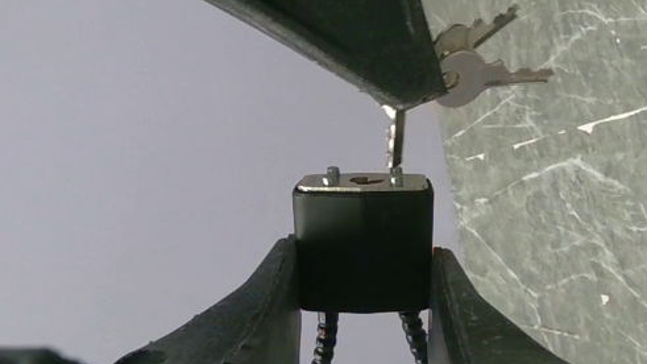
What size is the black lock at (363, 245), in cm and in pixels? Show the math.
True size ≈ 3.4 cm
Opposite edges: (363, 173), (363, 313)
Size in the image = 313 - 173 = 140 px
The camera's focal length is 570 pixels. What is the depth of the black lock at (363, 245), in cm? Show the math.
Depth = focal length · true size / size in the image = 570 · 3.4 / 140 = 13.8 cm
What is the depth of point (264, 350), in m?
0.090
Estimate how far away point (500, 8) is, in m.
0.686
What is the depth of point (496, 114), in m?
0.719
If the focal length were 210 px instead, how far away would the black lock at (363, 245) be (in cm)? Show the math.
Depth = focal length · true size / size in the image = 210 · 3.4 / 140 = 5.1 cm
